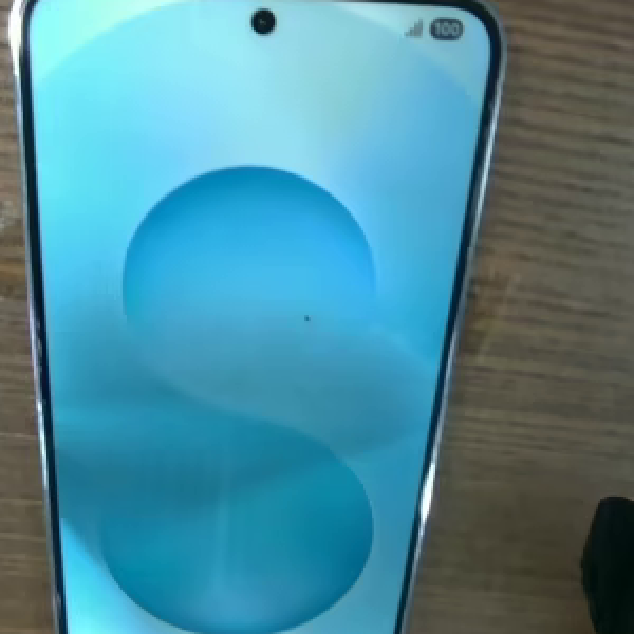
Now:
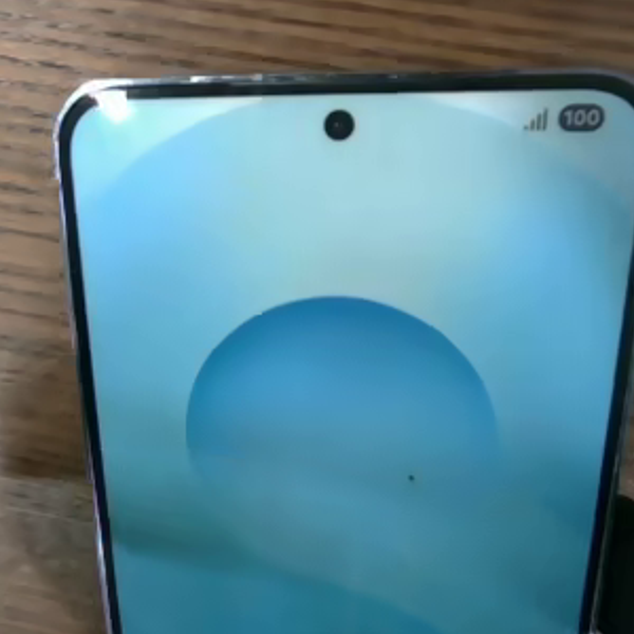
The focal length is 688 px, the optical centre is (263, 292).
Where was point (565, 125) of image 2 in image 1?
moved
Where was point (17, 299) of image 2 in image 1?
out of view
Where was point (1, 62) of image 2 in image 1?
out of view
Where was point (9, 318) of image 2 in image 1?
out of view
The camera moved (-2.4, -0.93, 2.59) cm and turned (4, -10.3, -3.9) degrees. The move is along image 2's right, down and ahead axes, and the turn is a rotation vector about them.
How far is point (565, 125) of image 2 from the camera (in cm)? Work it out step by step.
Match in image 1: it moved, so can't triangulate
Depth by eye: about 7.7 cm
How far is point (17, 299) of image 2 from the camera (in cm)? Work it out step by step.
Match in image 1: out of view, so can't triangulate
Depth by eye: about 10.1 cm
